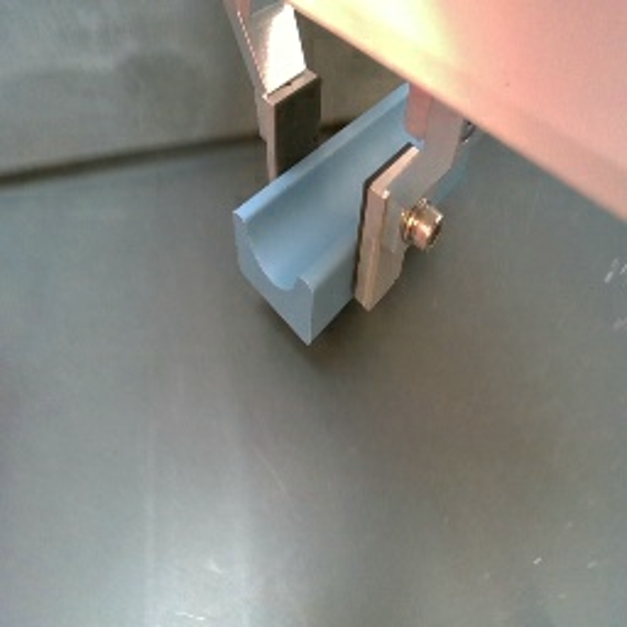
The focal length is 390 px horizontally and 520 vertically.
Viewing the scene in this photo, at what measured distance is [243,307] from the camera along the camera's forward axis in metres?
0.163

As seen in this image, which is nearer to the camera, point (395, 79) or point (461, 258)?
point (461, 258)

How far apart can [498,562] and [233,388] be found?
0.319 ft

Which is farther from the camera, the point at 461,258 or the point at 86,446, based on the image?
the point at 461,258

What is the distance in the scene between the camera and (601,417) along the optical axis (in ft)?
0.452

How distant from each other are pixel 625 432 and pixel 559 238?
0.250 ft

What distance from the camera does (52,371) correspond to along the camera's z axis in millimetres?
149

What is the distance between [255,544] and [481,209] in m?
0.159

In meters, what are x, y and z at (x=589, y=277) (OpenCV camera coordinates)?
(0.127, -0.013, 0.171)

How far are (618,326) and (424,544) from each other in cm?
11.2

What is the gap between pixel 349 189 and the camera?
0.147m

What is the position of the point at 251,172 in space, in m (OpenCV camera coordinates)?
(-0.030, -0.059, 0.209)

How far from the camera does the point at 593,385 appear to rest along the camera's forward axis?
144mm

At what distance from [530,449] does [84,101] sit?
0.782ft

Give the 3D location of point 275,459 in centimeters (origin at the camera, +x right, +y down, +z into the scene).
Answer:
(-1.0, 3.7, 13.1)

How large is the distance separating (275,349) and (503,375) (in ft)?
0.290

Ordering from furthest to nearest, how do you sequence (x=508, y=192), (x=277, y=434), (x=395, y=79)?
(x=395, y=79), (x=508, y=192), (x=277, y=434)

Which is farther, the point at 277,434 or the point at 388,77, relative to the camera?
the point at 388,77

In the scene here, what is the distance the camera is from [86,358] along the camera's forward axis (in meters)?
0.152

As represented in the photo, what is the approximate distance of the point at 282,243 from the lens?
133 mm

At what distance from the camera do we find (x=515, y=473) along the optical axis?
128 millimetres

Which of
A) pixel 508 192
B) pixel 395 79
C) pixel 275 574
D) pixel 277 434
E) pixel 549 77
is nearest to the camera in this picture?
pixel 549 77

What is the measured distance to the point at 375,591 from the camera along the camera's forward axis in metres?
0.112
